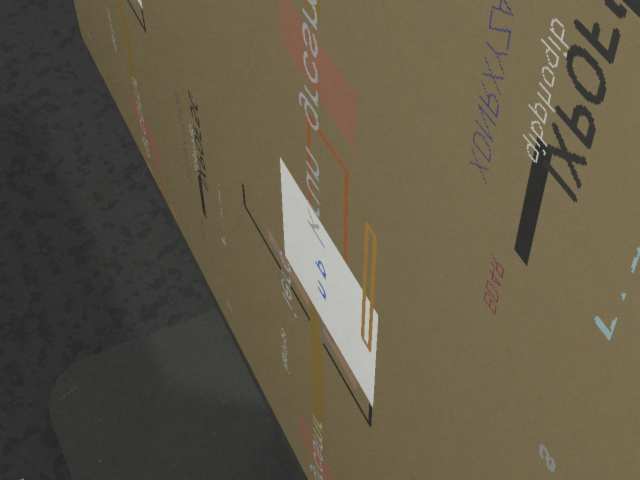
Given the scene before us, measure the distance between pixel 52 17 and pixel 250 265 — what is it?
407mm

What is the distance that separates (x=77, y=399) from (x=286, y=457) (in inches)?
4.21

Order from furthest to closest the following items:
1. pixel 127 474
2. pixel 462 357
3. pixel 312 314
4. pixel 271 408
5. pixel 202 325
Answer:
pixel 202 325
pixel 127 474
pixel 271 408
pixel 312 314
pixel 462 357

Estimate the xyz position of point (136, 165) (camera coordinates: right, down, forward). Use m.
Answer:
(-0.106, -0.043, 0.636)

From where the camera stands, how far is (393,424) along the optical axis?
27.9 cm

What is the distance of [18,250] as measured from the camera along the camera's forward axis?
597 millimetres

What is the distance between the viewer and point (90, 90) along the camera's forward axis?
67.6 centimetres

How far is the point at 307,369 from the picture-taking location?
0.348 metres

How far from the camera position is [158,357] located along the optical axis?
540 mm

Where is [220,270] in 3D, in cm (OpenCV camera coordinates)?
(-3.9, 1.2, 43.1)

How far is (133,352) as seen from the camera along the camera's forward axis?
21.36 inches

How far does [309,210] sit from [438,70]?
10.6 centimetres

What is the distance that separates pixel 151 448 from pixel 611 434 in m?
0.368

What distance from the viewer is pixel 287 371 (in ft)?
1.241

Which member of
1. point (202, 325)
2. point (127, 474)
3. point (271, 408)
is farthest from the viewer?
point (202, 325)

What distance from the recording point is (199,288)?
0.579 meters

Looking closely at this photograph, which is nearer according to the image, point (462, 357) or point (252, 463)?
point (462, 357)

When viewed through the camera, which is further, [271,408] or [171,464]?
[171,464]

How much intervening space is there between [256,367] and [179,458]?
9.8 cm

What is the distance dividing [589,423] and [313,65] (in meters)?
0.103

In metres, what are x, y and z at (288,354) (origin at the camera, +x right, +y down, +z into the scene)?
(-0.010, 0.038, 0.367)

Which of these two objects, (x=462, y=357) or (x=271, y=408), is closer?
(x=462, y=357)

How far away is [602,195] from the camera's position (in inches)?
5.78
